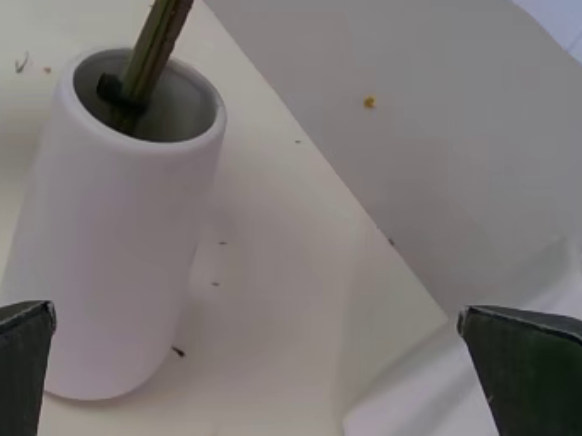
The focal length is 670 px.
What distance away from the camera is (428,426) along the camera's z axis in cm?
26.9

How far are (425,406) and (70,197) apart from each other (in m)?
0.16

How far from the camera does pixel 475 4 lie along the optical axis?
764mm

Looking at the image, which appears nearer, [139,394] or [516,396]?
[516,396]

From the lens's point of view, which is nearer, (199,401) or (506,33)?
(199,401)

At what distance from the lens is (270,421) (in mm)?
314

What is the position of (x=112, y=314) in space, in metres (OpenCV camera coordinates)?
(-0.066, 0.036, 0.243)

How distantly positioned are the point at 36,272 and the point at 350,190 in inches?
10.23

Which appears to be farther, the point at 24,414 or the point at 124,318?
the point at 124,318

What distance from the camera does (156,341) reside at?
271mm

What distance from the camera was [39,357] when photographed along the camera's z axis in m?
0.09

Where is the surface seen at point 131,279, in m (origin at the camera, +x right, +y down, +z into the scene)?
(-0.056, 0.021, 0.232)

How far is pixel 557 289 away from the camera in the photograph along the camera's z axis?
0.767ft

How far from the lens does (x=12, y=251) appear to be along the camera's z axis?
254 mm

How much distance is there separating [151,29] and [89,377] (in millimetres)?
141

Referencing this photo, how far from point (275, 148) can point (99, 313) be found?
9.48 inches

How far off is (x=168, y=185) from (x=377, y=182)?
287mm

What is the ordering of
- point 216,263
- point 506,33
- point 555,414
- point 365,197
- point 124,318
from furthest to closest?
point 506,33 → point 365,197 → point 216,263 → point 124,318 → point 555,414

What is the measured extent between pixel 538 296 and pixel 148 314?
5.42 inches

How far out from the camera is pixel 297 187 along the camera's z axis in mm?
440

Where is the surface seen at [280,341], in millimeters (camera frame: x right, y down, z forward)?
(-6, 64, 348)

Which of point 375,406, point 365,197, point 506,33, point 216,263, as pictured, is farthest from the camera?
point 506,33

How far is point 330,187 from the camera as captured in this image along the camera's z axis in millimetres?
453
